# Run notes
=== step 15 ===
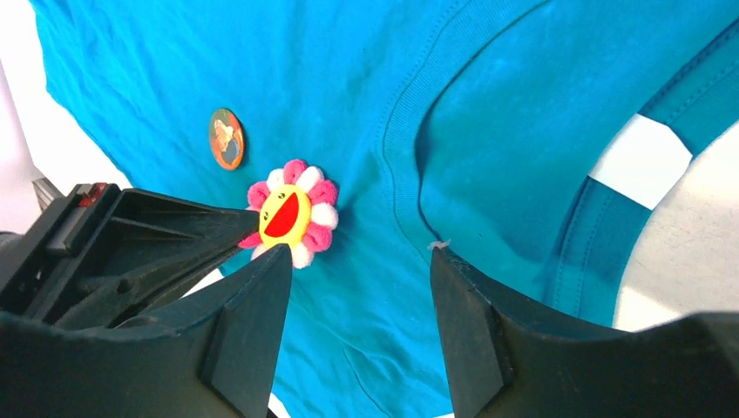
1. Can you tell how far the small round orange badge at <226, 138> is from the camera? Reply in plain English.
The range from the camera to the small round orange badge at <226, 138> is 26.6 cm.
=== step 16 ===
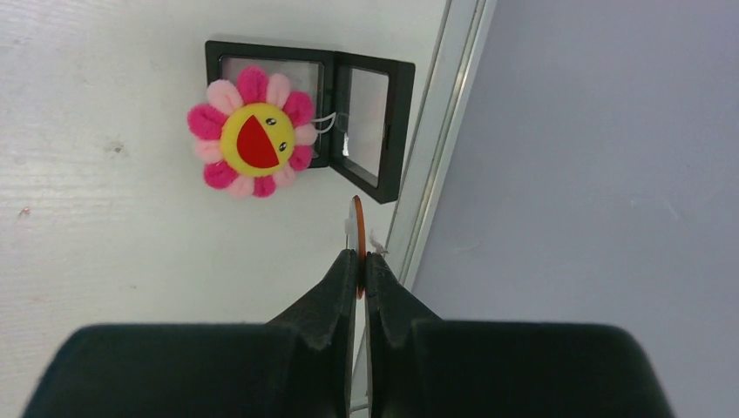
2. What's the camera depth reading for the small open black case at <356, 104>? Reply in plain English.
From the lens, the small open black case at <356, 104> is about 23.3 cm away.
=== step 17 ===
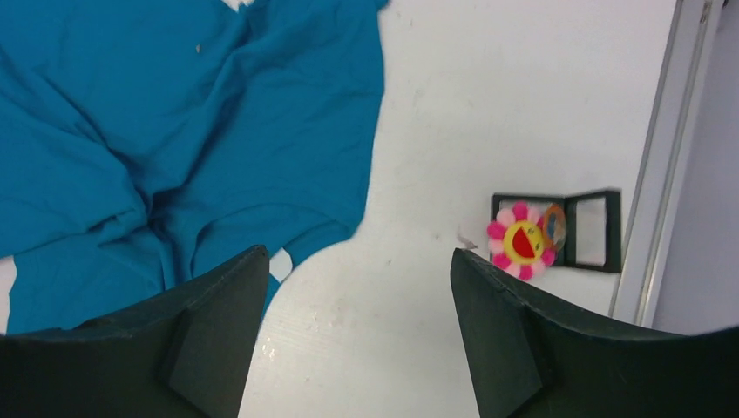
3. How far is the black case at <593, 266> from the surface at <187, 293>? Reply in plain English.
From the black case at <593, 266> to the surface at <187, 293> it is 32.0 cm.
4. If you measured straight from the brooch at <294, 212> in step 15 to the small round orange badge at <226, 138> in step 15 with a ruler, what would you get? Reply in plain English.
The brooch at <294, 212> in step 15 and the small round orange badge at <226, 138> in step 15 sit about 9.0 cm from each other.
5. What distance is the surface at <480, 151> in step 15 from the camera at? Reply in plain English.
The z-distance from the camera to the surface at <480, 151> in step 15 is 16.0 cm.
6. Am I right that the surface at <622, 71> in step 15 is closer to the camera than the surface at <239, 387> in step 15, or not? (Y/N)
N
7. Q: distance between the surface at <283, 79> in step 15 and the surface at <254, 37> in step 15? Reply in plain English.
From the surface at <283, 79> in step 15 to the surface at <254, 37> in step 15 it is 3.2 cm.
